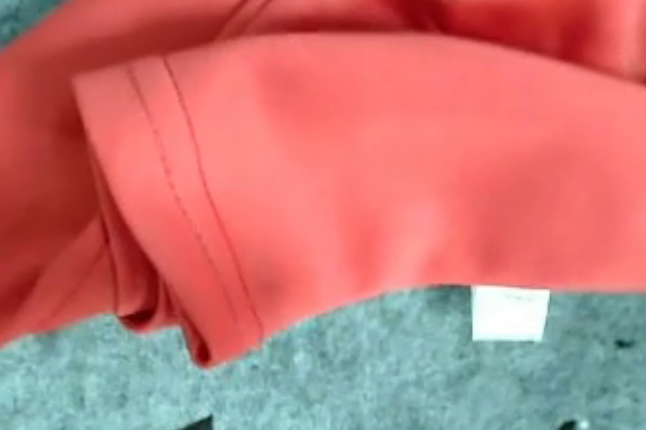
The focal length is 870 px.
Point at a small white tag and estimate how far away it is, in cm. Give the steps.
Position in the image: (508, 313)
Opposite edges: (471, 314), (546, 314)
Size in pixels = 546 - 471 = 75 px
True size ≈ 1.6 cm
Distance = focal length × true size / size in pixels = 870 × 1.6 / 75 = 18.6 cm
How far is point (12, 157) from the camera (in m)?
0.167
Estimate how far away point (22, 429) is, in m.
0.198
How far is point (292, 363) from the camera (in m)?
0.194
